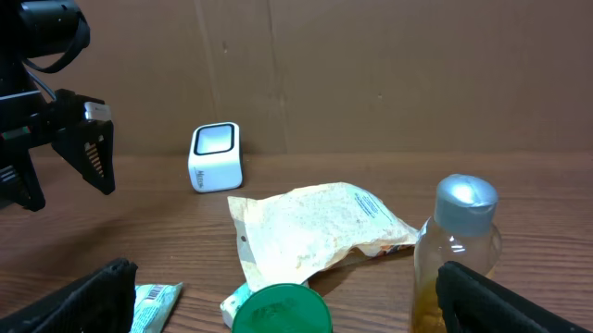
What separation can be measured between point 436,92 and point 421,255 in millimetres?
436

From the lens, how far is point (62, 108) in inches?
11.79

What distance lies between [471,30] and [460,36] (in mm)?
17

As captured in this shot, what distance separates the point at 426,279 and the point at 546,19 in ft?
1.660

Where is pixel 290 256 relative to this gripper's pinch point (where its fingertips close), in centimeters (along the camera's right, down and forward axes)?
(-0.3, 5.9, 21.3)

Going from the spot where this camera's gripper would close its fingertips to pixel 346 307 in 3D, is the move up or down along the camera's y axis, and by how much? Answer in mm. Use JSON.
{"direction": "down", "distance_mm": 104}

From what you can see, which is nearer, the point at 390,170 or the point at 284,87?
the point at 390,170

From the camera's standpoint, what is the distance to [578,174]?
0.460 metres

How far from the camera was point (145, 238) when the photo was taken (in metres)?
0.428

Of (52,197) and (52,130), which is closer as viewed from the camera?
(52,130)

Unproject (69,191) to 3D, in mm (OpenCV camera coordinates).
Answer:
(-451, 53, 597)

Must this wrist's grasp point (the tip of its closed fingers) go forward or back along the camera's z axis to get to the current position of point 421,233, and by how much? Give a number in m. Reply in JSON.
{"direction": "forward", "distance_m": 0.096}

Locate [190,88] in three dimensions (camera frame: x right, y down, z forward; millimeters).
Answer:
(-220, -165, 640)

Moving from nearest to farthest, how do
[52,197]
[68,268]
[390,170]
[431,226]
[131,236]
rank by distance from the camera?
[431,226] < [68,268] < [131,236] < [390,170] < [52,197]

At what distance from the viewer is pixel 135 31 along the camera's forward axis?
2.009ft

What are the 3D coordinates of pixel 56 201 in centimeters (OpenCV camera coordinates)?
(-45.1, 6.8, 56.4)

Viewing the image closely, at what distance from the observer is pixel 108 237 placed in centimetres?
44.0

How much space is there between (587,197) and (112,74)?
88.4 centimetres

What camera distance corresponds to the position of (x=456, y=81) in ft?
1.714

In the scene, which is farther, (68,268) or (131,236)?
(131,236)

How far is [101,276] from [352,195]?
0.340 meters

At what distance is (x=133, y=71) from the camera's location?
654 millimetres

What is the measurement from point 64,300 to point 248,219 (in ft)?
0.996

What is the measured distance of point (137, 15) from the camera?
596mm

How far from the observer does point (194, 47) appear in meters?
0.599

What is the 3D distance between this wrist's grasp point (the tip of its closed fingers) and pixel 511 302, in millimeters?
57

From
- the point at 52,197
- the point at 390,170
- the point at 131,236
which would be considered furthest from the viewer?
the point at 52,197
